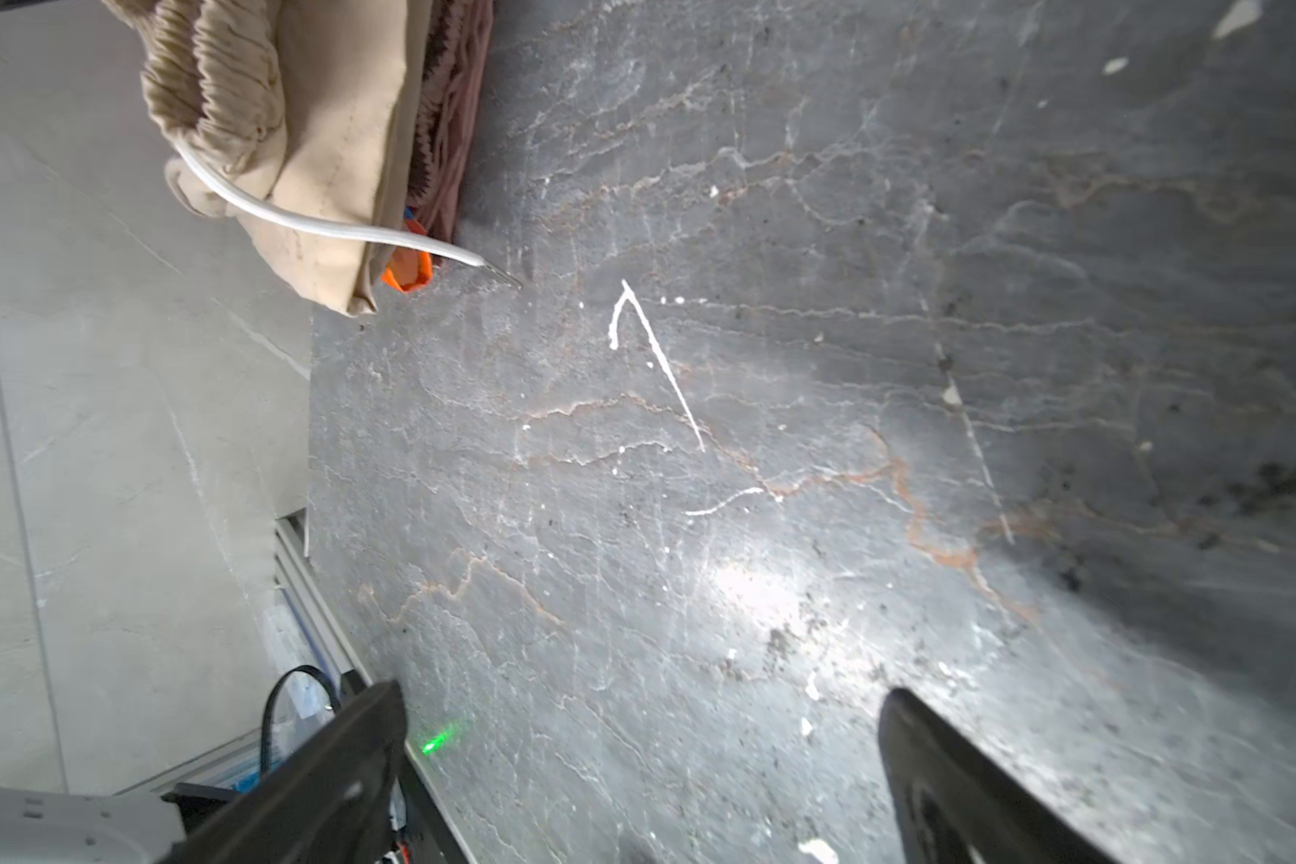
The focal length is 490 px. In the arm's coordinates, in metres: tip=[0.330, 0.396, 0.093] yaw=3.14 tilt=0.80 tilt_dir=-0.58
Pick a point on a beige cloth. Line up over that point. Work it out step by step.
Beige cloth: at (283, 82)
Going straight down, the gripper lands at: (798, 586)
Offset right in the image ≈ -0.170 m
Offset up in the image ≈ 0.170 m
Image right, in the arm's axes = (cos(yaw), sin(yaw)) = (cos(3.14), sin(3.14)) = (-1.000, 0.002)
Image up, in the arm's axes = (-sin(yaw), cos(yaw)) = (-0.002, -1.000)
Move = offset right × image right + offset up × image up = -0.170 × (-1.000, 0.002) + 0.170 × (-0.002, -1.000) = (0.170, -0.170) m
New position = tip + move = (0.330, 0.396) + (0.170, -0.170) = (0.500, 0.226) m
Distance to move = √(0.170² + (-0.170)²) = 0.240 m
Lined up to begin with (within 0.02 m)? 0.240 ≥ 0.02, so no
